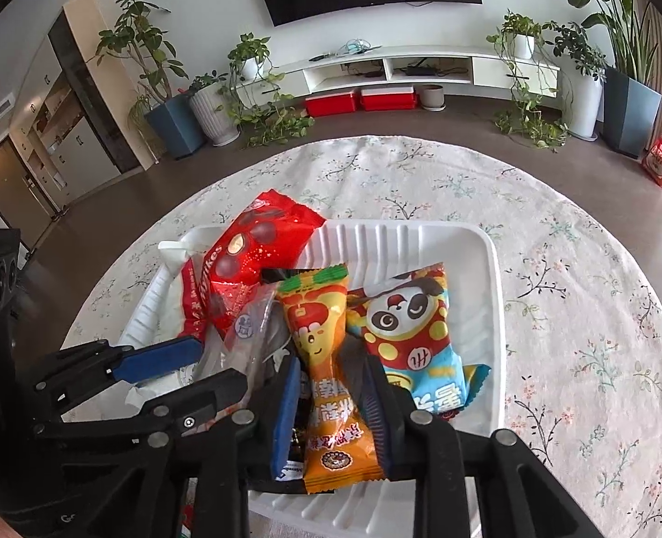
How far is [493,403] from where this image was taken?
10.6 cm

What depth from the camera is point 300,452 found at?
115 mm

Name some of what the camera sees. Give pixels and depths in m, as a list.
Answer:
- panda packet (408, 332): 0.134 m
- orange packet (324, 346): 0.130 m
- white ribbed tray (483, 266): 0.161 m

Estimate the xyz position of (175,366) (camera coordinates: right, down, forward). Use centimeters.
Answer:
(-9.6, 5.9, 15.0)

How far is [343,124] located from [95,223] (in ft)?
8.108

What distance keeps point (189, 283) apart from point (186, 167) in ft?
7.427

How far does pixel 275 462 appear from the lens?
6.1 cm

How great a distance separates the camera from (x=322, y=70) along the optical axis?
1.657 m

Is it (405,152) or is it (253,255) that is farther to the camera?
(405,152)

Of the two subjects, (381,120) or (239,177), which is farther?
(381,120)

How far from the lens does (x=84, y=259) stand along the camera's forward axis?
169.6 centimetres

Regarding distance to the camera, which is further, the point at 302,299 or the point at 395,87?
the point at 395,87

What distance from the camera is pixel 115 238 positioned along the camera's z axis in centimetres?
167.2

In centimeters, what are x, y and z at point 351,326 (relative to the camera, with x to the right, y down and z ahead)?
(1.0, 2.9, 14.5)

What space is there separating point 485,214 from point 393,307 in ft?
0.485

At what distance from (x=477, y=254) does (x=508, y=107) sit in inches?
76.46

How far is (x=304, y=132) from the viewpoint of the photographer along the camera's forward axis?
167.4 centimetres

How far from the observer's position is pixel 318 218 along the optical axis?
184 mm
